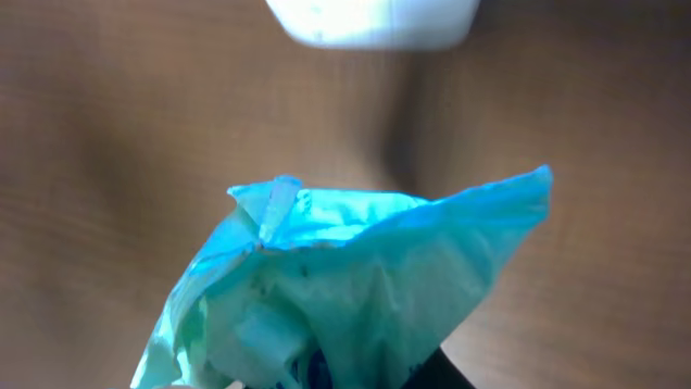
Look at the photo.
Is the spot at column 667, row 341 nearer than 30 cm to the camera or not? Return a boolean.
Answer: true
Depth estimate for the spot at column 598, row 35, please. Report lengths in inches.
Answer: Close to 6.7 in.
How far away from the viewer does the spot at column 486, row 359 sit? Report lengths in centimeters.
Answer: Looks like 20.5 cm.
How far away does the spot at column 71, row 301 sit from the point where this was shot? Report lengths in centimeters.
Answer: About 25.5 cm from the camera.
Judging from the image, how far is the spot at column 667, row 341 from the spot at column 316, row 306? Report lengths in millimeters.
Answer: I get 216 mm.
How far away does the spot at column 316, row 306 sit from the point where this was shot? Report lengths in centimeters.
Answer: Depth: 7.1 cm.
